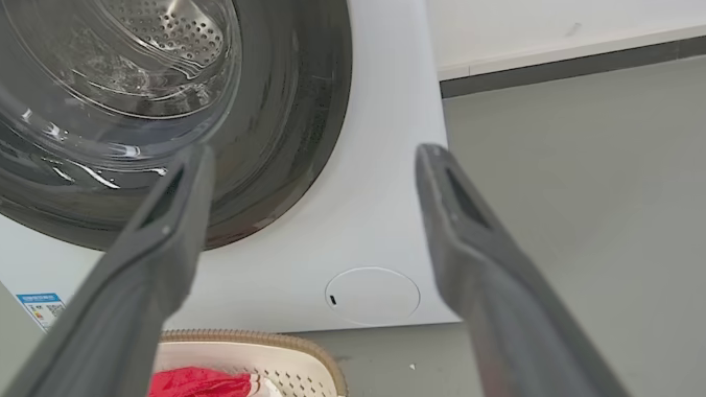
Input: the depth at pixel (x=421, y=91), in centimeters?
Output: Depth: 46.0 centimeters.
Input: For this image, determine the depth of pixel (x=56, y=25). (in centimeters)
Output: Estimated at 48.8 centimeters.
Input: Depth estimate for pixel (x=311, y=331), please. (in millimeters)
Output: Estimated at 731 millimeters.
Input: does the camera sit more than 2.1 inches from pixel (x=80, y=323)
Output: yes
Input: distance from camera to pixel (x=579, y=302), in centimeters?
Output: 69.8 centimeters from the camera.
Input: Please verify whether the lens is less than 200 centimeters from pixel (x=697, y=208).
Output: yes
